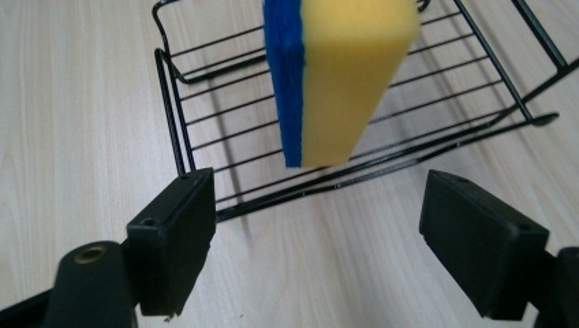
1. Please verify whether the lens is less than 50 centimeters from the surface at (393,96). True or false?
True.
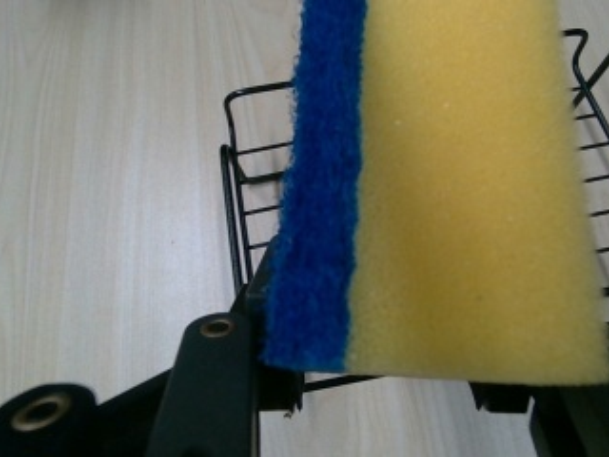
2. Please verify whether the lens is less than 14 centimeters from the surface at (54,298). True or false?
False.
